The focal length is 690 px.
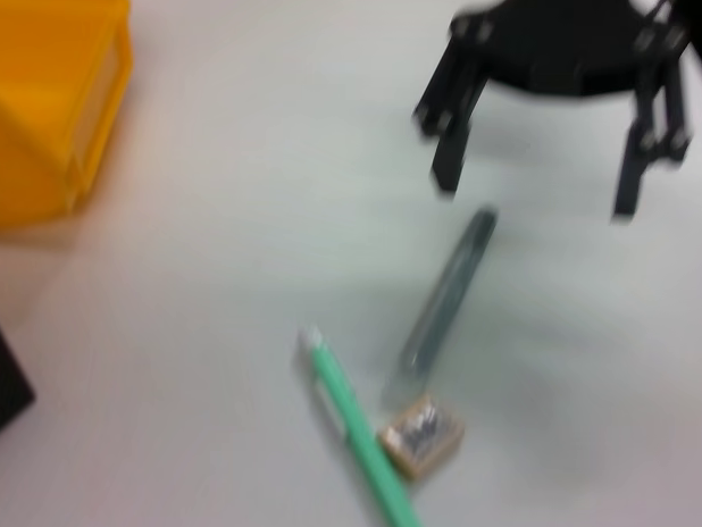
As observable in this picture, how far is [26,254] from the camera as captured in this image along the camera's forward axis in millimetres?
326

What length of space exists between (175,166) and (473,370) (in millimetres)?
192

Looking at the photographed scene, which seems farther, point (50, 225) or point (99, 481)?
point (50, 225)

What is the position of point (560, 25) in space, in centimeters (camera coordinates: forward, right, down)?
(24.2, 7.2, -8.2)

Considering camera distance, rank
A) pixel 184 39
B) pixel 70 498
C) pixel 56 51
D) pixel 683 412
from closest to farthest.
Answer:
pixel 70 498, pixel 683 412, pixel 56 51, pixel 184 39

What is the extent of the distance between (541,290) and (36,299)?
235 millimetres

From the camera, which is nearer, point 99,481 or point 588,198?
point 99,481

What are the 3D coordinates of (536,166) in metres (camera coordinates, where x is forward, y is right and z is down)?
(0.405, 0.108, -0.057)

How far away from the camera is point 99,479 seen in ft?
0.85

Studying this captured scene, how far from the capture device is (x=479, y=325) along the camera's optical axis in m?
0.32

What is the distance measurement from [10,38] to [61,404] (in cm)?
21.6

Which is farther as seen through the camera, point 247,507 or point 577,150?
point 577,150

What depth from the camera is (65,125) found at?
0.972ft

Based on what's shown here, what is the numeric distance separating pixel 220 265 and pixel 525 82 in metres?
0.16

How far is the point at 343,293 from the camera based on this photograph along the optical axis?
32.8cm

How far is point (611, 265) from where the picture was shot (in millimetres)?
357

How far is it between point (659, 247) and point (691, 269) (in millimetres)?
19

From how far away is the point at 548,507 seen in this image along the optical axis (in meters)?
0.27

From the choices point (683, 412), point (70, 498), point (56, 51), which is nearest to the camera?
point (70, 498)

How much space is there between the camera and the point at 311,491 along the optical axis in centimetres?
26.4

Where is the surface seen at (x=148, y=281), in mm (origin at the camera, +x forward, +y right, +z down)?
(322, -94, 8)

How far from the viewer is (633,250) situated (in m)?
0.37

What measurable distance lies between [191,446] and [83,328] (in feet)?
0.25
